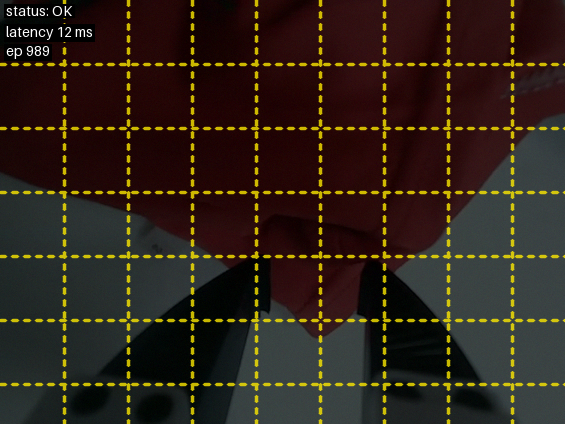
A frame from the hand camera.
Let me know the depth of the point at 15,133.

14.2 cm

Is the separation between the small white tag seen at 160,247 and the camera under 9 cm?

No

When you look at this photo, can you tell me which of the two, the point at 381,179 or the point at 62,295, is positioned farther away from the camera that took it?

The point at 62,295

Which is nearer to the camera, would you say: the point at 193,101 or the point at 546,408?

The point at 193,101

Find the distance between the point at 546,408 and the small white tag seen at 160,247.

19.6 cm

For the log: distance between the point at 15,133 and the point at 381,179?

12.9 cm

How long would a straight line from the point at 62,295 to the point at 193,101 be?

10.2 cm

